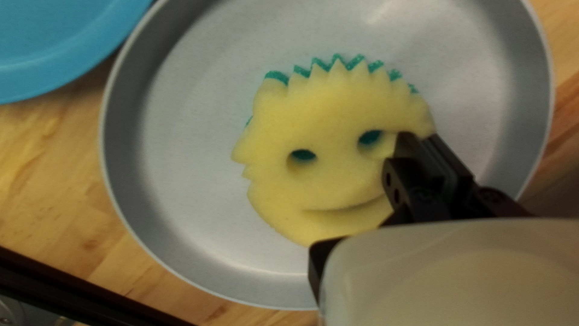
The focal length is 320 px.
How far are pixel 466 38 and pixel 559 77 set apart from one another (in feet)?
0.228

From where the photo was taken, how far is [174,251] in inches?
8.81

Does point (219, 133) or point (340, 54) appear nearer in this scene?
point (340, 54)

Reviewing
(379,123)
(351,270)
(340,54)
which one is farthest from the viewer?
(340,54)

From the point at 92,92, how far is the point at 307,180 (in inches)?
5.09

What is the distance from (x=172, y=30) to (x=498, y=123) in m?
0.194

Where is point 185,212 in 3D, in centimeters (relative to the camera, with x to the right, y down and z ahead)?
(-7.0, 3.5, 22.2)

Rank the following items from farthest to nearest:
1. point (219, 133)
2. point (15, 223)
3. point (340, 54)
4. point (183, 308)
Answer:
1. point (183, 308)
2. point (15, 223)
3. point (219, 133)
4. point (340, 54)

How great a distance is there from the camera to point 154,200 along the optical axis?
0.212 meters

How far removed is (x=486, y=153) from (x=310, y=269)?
170 millimetres

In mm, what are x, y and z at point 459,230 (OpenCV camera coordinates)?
(41, 17, 76)

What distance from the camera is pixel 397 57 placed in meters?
0.173

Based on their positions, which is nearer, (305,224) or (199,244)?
(305,224)

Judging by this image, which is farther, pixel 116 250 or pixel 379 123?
pixel 116 250

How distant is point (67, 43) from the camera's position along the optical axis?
161mm

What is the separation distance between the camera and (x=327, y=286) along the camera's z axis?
7.2 cm

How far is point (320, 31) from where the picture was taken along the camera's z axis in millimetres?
165

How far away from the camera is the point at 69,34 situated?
159mm

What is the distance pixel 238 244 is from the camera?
241 mm

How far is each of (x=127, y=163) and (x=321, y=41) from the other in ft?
0.427

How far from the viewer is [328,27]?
0.537 feet

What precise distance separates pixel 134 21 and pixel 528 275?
16.7 centimetres

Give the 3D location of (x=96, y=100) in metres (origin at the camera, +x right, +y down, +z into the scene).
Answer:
(-0.108, -0.034, 0.181)
